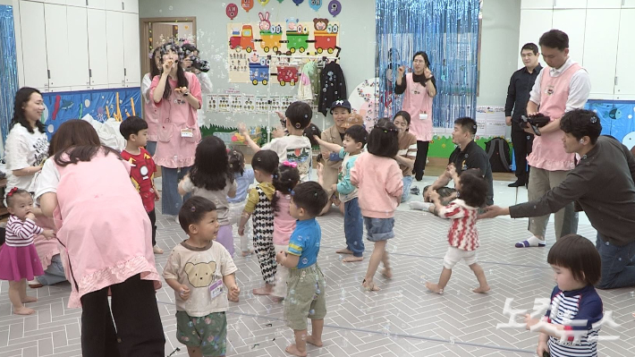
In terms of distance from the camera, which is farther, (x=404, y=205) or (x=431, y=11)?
(x=431, y=11)

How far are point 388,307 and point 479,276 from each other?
665mm

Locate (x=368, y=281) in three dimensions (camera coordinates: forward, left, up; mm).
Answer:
(4035, -342, -683)

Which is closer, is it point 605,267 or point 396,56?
point 605,267

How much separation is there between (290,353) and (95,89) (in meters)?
5.73

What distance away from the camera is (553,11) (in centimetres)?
746

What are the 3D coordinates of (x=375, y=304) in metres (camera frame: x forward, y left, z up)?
(3.82, -0.36, -0.79)

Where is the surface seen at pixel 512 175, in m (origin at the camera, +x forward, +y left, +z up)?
(8.09, -2.59, 0.04)

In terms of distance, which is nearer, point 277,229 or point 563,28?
point 277,229

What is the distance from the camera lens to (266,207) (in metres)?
3.75

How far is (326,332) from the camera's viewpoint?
343 centimetres

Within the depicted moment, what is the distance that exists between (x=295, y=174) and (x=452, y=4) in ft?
18.1

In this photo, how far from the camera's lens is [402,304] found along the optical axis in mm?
3822

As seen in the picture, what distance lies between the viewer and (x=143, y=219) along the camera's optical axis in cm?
251

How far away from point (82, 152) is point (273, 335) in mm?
1489

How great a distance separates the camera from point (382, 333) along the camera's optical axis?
3418 mm

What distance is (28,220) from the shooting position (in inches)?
143

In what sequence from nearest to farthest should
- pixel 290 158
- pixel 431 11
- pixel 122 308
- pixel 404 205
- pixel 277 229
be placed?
pixel 122 308 → pixel 277 229 → pixel 290 158 → pixel 404 205 → pixel 431 11

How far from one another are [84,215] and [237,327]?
1403 millimetres

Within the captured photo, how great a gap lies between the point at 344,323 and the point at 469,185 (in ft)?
3.71

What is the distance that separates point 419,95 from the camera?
7633 mm

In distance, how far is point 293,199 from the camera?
119 inches

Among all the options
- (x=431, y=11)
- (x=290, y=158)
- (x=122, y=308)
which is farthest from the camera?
(x=431, y=11)
